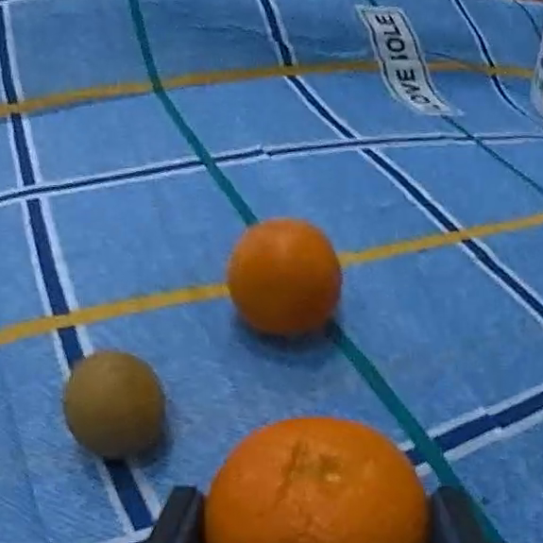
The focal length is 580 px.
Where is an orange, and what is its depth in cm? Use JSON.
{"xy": [313, 503], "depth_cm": 10.1}
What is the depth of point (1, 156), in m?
0.22
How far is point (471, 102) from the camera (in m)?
0.34
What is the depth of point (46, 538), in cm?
12.1
